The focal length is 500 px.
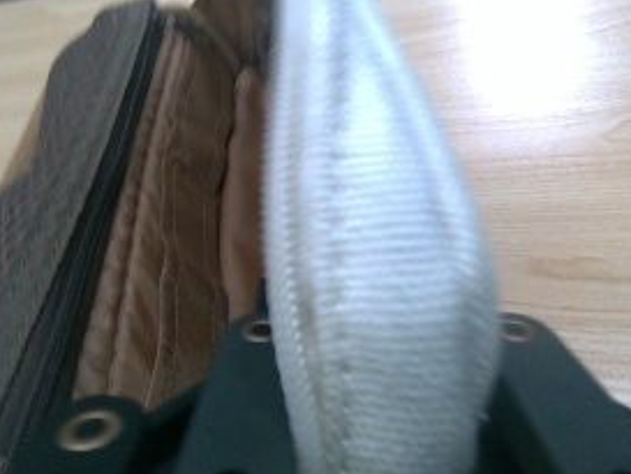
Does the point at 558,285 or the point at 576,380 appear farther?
the point at 558,285

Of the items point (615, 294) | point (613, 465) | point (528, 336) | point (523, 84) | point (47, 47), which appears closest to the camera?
point (613, 465)

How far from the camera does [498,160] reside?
0.179 metres

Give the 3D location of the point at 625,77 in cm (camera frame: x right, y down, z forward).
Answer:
(11.9, -6.2, 19.1)

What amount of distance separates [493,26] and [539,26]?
0.020 m

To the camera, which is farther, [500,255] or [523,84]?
[523,84]

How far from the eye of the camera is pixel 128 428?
0.195ft

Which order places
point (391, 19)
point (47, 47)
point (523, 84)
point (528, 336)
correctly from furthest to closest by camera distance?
point (47, 47) > point (391, 19) > point (523, 84) > point (528, 336)

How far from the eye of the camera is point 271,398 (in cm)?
6.5

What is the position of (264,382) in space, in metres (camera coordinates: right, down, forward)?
(-0.007, 0.020, 0.068)

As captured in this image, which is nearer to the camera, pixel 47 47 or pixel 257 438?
pixel 257 438

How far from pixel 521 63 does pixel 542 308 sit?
4.66 inches

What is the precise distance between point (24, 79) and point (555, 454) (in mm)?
358

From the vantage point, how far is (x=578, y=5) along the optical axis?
226mm

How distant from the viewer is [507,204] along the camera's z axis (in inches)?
6.55

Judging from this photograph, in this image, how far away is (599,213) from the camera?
156 mm

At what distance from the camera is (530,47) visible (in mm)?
215

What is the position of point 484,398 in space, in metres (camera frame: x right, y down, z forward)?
(0.022, 0.021, 0.067)

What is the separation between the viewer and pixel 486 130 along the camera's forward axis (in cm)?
19.0

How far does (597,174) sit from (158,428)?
159 millimetres

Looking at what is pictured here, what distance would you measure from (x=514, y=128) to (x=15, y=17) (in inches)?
15.66

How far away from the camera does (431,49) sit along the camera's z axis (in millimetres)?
231
